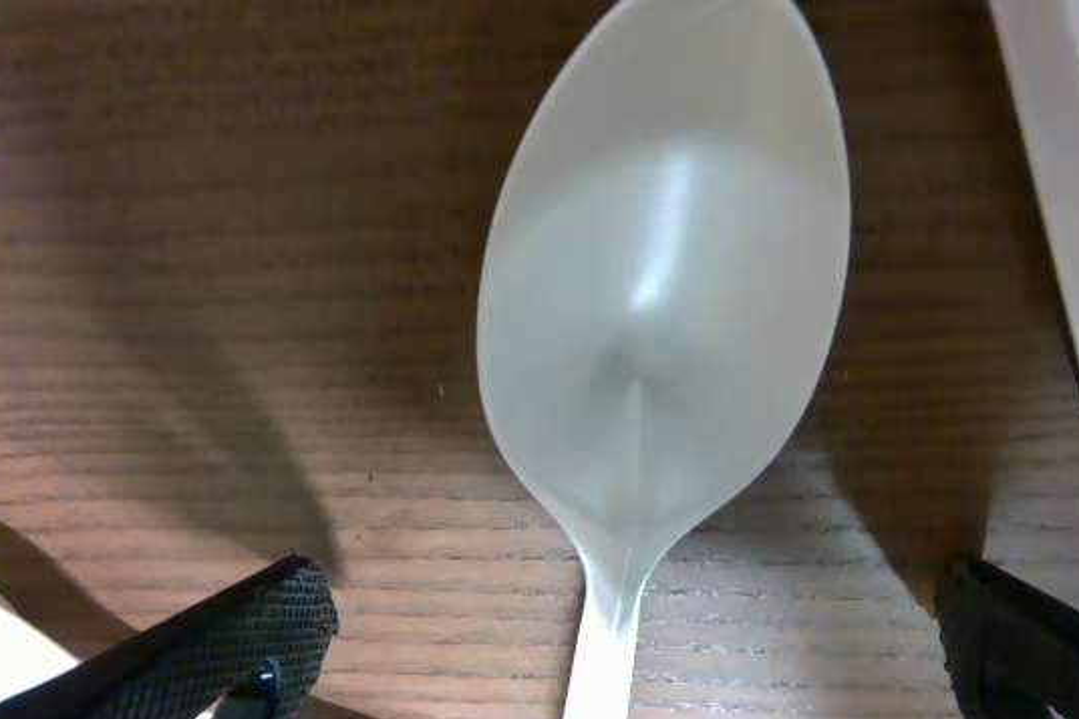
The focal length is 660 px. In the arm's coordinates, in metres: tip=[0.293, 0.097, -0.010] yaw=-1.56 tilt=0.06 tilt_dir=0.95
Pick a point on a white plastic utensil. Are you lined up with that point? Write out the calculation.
White plastic utensil: pixel (665, 262)
Spot straight below the gripper: (619, 590)
Error right in the picture ≈ 0.006 m
Error up in the picture ≈ 0.050 m
Picture right, in the arm's axes = (cos(yaw), sin(yaw)) = (cos(-1.56), sin(-1.56)) = (0.011, -1.000)
Picture up, in the arm's axes = (-sin(yaw), cos(yaw)) = (1.000, 0.011)
Move = error right × picture right + error up × picture up = 0.006 × (0.011, -1.000) + 0.050 × (1.000, 0.011) = (0.050, -0.005) m
Target = tip + move = (0.293, 0.097) + (0.050, -0.005) = (0.343, 0.092) m
Length of the move = √(0.050² + (-0.005)²) = 0.050 m
Lined up (within 0.02 m)? 0.050 ≥ 0.02, so no
